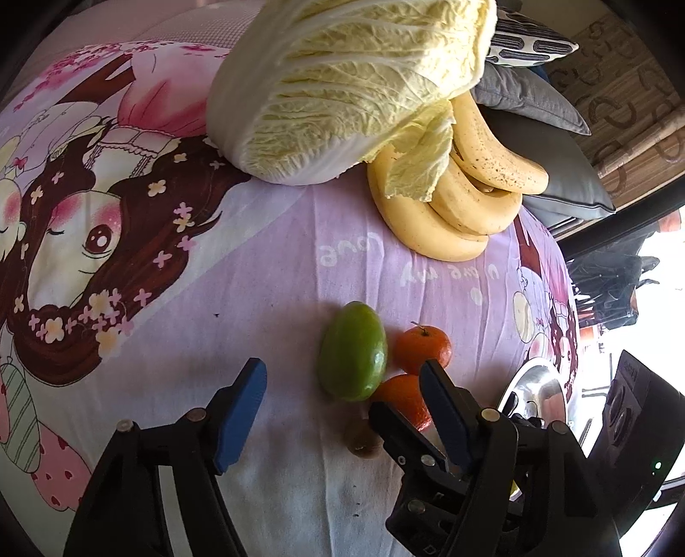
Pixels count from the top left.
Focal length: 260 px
[request] By the rule that equal-sized things look smaller with distance, which of two equal-sized objects at these positions would seem largest, the partly hidden orange at [422, 343] or the cabbage?
[reply] the cabbage
[request] Pulled directly away from the camera, would the mango lead the way ahead of the cabbage?
[reply] yes
